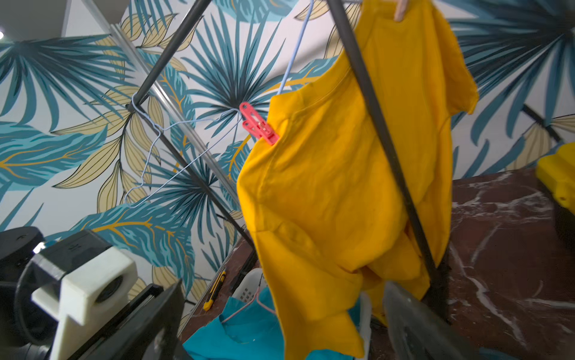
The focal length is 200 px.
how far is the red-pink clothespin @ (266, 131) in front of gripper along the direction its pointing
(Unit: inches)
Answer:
5.9
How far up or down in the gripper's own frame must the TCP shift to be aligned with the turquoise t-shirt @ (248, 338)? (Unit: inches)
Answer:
14.7 down
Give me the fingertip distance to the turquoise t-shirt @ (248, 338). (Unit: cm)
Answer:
41.8
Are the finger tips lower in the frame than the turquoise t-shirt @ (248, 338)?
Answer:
no
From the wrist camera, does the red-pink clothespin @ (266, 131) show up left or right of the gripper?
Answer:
left
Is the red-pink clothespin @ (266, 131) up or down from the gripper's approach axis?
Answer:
up
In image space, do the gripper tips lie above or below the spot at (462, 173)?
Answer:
below
